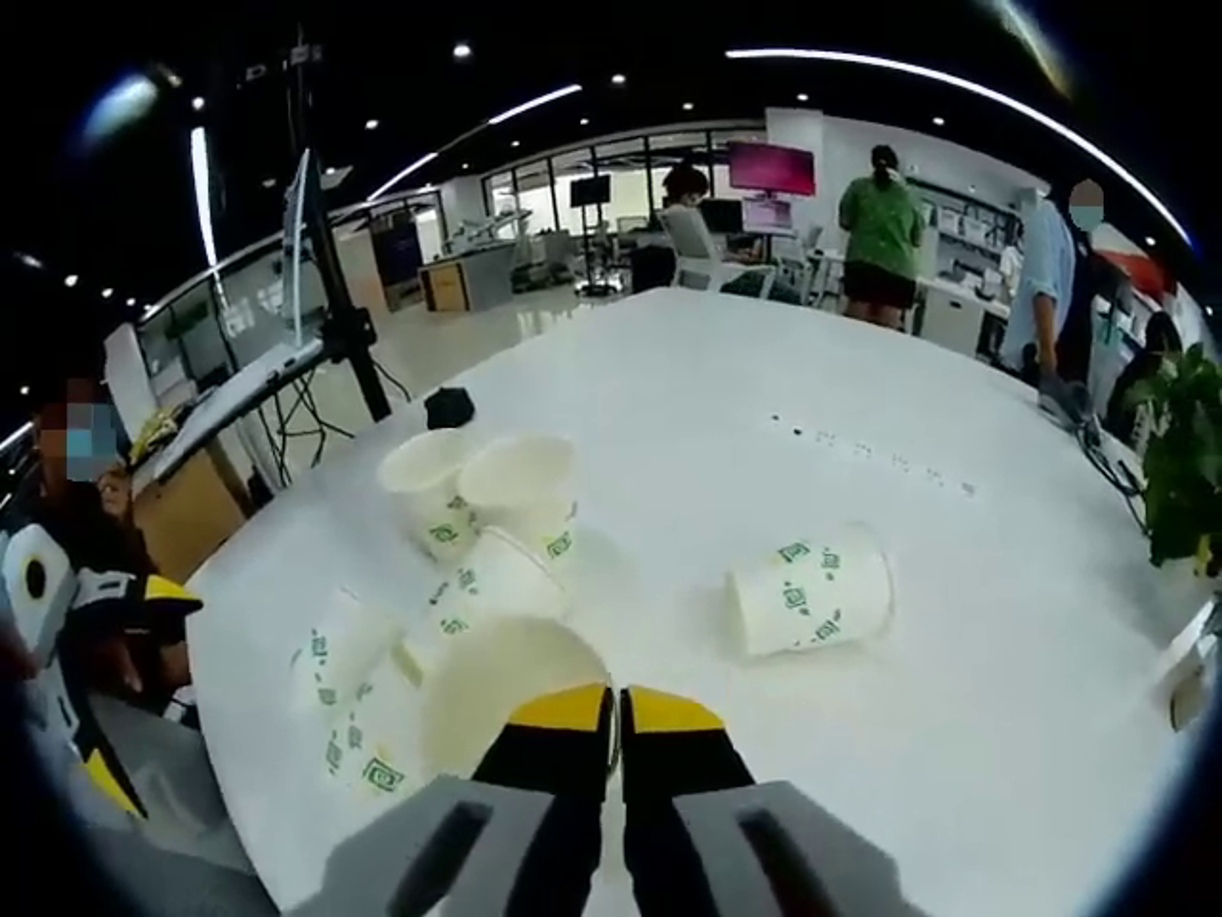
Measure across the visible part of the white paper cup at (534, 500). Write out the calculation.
Physical span ≈ 6.2 cm
Edges: (466, 500), (573, 500)
Apparent span = 573 - 466 = 107 px
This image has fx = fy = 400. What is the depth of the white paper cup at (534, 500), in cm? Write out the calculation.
Depth = focal length · physical span / apparent span = 400 · 6.2 / 107 = 23.2 cm
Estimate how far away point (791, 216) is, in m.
2.096
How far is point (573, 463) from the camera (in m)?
0.234
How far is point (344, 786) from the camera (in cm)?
11.6
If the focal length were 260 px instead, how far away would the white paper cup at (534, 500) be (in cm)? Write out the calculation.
Depth = focal length · physical span / apparent span = 260 · 6.2 / 107 = 15.1 cm
